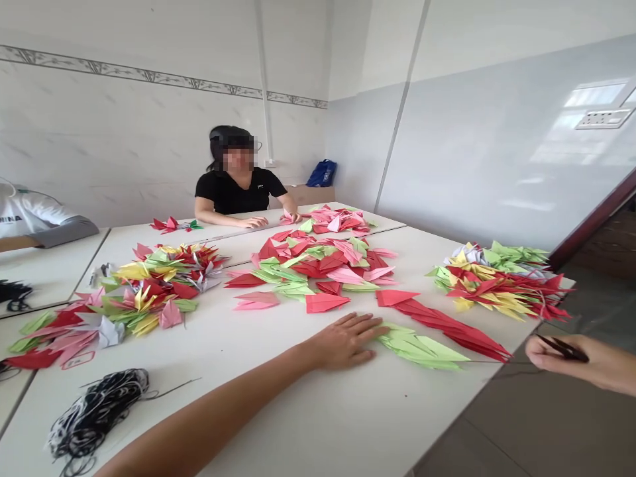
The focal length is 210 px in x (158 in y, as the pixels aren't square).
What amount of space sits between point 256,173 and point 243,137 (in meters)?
0.259

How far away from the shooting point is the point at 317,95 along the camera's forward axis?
199.8 cm

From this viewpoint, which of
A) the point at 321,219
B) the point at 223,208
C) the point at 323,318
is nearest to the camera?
the point at 323,318

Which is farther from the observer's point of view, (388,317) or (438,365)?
(388,317)

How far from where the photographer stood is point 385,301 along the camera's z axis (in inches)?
20.54

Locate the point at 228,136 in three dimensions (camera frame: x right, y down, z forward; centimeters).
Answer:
(-41.1, -61.7, 96.1)

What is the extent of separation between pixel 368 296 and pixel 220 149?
1.050m

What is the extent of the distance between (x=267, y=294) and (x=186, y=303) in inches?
7.02

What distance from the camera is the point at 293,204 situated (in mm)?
1272

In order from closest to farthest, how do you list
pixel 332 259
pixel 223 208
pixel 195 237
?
pixel 332 259 → pixel 195 237 → pixel 223 208

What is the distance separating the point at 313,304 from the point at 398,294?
0.727 feet

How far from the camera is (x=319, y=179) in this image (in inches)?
94.51

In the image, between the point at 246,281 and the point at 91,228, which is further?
the point at 91,228

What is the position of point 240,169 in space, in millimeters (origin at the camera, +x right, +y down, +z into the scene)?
(-414, -493, 1125)

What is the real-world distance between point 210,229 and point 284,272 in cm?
57.5

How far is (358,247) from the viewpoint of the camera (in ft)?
2.509

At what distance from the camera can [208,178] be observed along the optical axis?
114.0cm

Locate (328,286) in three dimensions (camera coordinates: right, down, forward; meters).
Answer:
(0.026, 0.163, 0.536)

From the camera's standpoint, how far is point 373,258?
2.191ft

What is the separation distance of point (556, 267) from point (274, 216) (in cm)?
158.0

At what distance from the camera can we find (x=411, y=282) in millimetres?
603

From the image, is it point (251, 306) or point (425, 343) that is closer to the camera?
point (425, 343)

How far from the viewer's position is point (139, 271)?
513 mm
